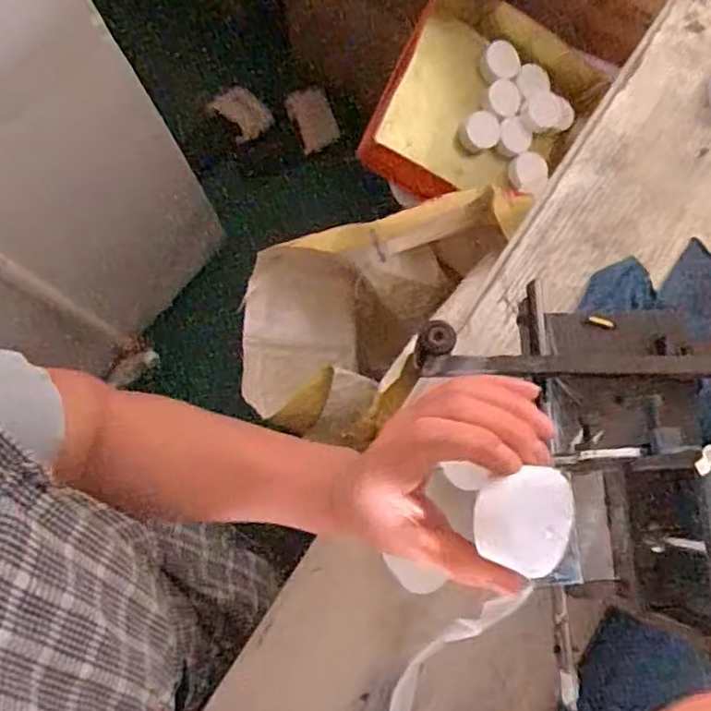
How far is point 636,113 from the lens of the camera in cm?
53.9

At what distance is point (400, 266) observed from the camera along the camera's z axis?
570mm

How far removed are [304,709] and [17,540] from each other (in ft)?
0.84

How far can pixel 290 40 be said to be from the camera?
117.3 cm

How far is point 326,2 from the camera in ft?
3.56

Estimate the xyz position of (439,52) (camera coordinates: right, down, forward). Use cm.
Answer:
(11.9, -42.6, 92.7)

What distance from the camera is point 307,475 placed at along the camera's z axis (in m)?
0.39

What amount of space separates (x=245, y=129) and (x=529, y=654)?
1130 mm

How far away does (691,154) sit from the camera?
0.54 m

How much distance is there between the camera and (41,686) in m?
0.27

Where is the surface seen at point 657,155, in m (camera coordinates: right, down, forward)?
(0.245, -0.162, 0.535)

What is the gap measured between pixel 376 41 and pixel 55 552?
1.05 meters

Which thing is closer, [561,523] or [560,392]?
[561,523]

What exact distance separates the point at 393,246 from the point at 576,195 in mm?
151

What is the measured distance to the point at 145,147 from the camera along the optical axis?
84.4cm

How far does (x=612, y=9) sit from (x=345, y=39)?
47.5 centimetres

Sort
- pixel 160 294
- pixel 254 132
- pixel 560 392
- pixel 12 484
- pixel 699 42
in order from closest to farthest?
1. pixel 12 484
2. pixel 560 392
3. pixel 699 42
4. pixel 160 294
5. pixel 254 132

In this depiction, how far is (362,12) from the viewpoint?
1081 mm

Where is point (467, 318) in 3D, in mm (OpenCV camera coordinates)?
(85, -28, 500)

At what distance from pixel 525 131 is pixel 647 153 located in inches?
14.42

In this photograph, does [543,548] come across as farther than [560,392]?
No

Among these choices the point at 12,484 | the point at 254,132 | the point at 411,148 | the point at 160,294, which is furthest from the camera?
the point at 254,132
